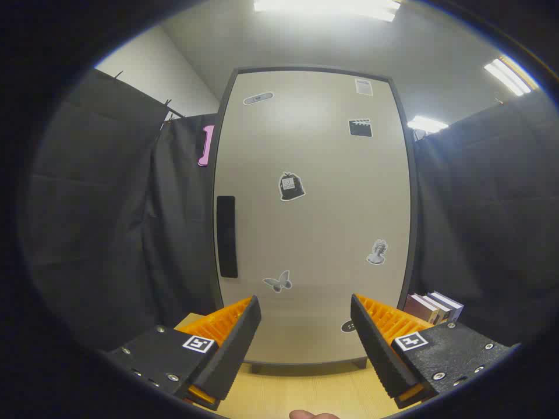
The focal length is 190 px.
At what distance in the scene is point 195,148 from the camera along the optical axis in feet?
4.095

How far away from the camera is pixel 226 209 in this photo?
0.981 ft

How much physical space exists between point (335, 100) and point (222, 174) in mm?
259

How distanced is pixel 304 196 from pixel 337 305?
229 millimetres

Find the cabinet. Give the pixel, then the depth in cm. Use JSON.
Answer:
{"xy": [312, 216], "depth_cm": 29.5}

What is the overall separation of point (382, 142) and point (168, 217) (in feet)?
4.001

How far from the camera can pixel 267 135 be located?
304 mm

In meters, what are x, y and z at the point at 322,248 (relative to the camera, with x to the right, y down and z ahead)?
(0.068, 0.072, 0.293)

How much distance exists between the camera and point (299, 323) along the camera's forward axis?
0.291m

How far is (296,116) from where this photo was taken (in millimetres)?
301

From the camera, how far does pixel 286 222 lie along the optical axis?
298mm

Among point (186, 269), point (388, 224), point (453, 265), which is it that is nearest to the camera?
point (388, 224)

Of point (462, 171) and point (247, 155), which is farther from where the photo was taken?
point (462, 171)

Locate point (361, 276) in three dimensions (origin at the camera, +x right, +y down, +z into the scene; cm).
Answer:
(13.8, 13.2, 28.6)

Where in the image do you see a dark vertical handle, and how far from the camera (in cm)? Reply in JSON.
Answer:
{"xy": [226, 236], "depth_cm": 29.5}

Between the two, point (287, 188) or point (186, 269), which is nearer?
point (287, 188)

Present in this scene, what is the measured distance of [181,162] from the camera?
1.204m

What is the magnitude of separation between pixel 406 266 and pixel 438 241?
2.431ft

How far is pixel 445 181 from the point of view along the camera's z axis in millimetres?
727
